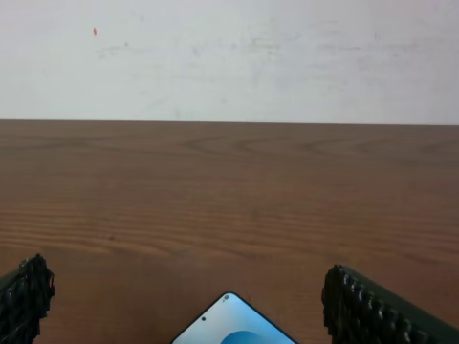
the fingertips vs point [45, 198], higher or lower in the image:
lower
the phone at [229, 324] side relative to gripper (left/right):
right
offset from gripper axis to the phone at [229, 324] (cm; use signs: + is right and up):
[3.5, -14.5]
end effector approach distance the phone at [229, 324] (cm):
9.7
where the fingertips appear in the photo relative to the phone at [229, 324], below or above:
above
